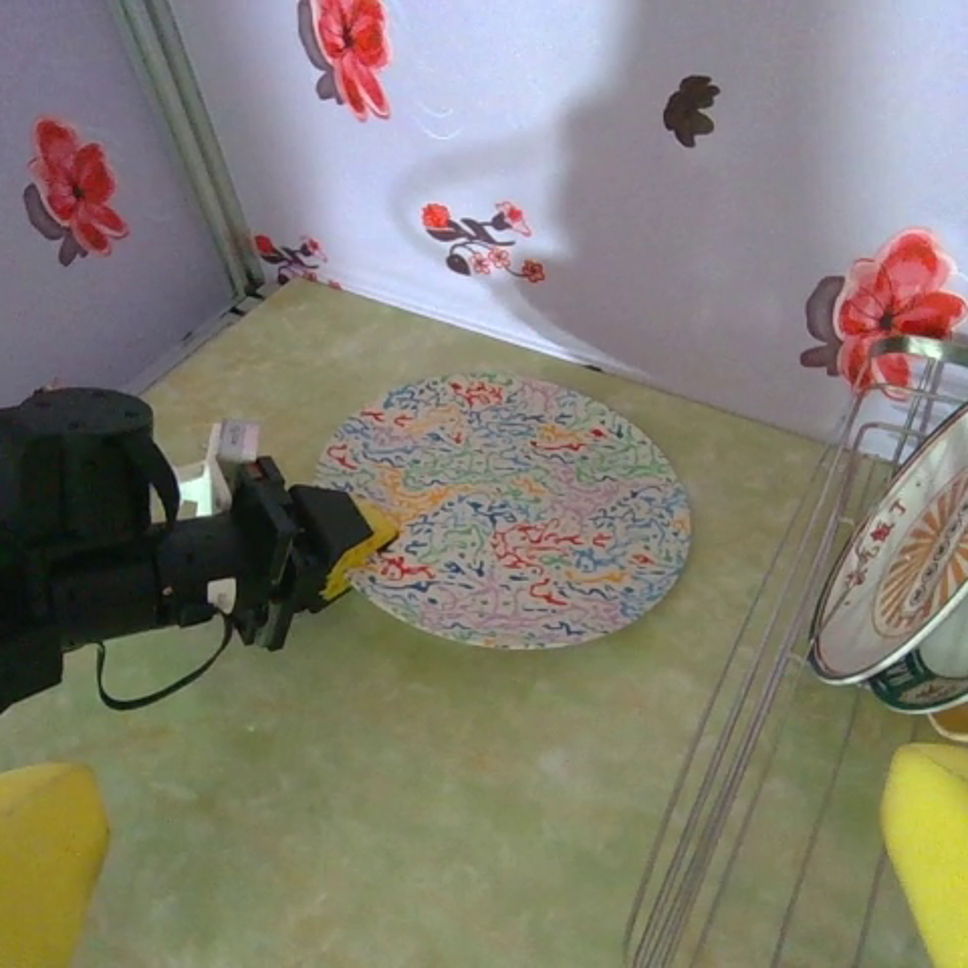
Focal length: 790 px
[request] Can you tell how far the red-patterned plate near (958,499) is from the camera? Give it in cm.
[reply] 40.0 centimeters
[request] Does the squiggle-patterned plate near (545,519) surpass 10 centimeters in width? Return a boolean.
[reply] True
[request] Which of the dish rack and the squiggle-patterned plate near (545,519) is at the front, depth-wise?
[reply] The dish rack
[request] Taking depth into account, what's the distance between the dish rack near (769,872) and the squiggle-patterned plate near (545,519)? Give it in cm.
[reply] 24.1 centimeters
